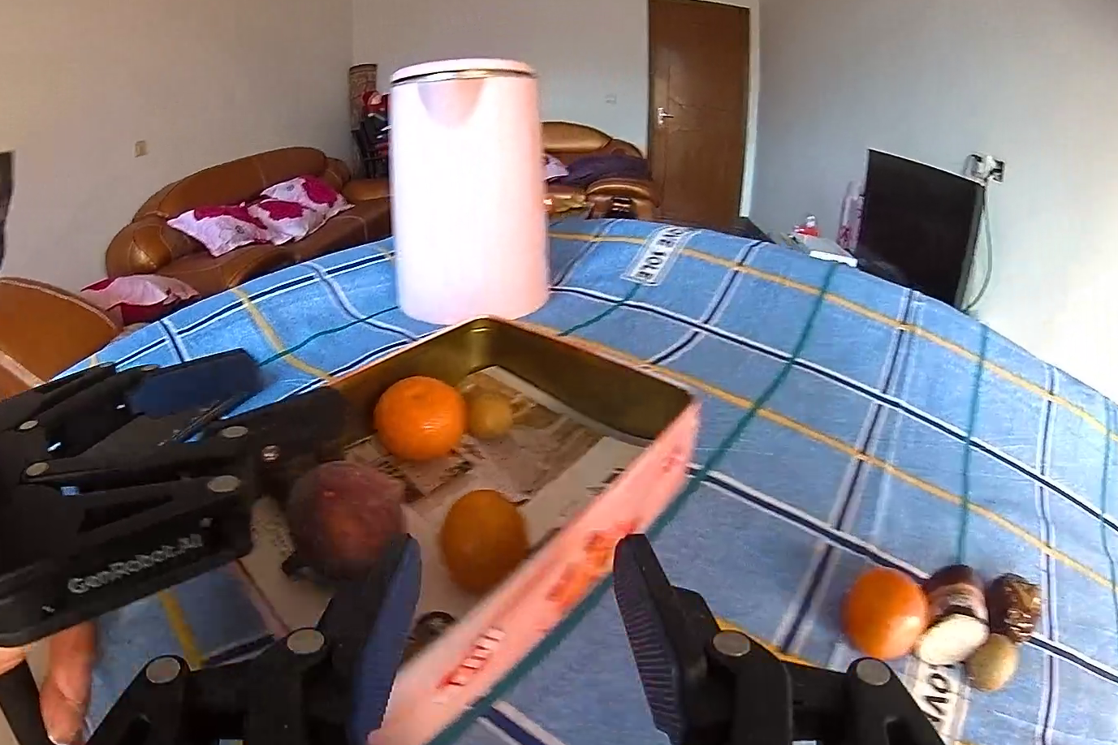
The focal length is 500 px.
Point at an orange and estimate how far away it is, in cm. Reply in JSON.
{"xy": [420, 416], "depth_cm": 24.1}
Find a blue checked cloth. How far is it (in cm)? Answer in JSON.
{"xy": [871, 427], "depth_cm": 27.1}
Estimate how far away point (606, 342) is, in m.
0.367
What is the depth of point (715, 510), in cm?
22.5
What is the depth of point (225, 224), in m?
1.911
